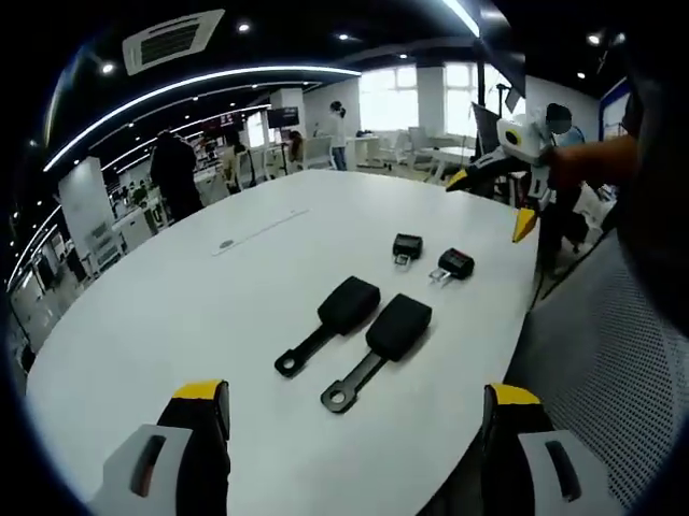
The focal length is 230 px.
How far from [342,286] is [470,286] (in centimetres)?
20.5

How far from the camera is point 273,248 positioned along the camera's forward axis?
1.516 feet

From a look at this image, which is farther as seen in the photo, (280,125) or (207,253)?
(280,125)

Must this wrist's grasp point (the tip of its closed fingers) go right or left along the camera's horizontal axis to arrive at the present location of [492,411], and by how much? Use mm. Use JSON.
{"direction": "right", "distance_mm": 56}

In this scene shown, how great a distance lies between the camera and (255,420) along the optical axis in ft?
0.607

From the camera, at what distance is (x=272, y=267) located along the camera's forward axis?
1.333 ft

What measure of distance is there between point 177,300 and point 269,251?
22.4 cm

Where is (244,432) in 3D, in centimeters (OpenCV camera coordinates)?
(-11.3, 16.5, 17.2)

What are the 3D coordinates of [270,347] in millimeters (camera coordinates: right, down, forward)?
(-106, 94, 264)

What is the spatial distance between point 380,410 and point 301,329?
14.5cm

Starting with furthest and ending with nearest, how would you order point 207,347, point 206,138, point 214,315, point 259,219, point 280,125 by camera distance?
point 206,138 > point 280,125 > point 259,219 > point 214,315 > point 207,347

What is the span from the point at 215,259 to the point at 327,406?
0.415 meters

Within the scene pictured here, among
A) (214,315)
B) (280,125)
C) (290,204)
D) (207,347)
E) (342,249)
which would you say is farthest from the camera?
(280,125)

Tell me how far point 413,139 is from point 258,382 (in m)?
3.036

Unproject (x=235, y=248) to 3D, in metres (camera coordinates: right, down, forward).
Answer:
(-0.277, -0.057, 0.477)

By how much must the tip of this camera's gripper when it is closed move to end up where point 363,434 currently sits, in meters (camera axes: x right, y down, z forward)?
(0.005, 0.095, 0.061)

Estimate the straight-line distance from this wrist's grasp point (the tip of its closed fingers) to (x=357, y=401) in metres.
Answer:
0.116

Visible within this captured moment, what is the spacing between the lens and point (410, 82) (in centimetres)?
339.1

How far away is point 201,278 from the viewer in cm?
39.0

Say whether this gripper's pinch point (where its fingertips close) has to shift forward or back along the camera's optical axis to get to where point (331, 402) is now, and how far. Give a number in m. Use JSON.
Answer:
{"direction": "forward", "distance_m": 0.086}

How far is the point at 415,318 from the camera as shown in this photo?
0.251 m

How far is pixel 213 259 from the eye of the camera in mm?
449

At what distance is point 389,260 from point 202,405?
14.45 inches

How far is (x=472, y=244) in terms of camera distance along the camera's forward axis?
1.430ft

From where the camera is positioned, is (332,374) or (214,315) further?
(214,315)

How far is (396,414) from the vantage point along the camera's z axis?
0.191 m

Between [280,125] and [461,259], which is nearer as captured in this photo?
[461,259]
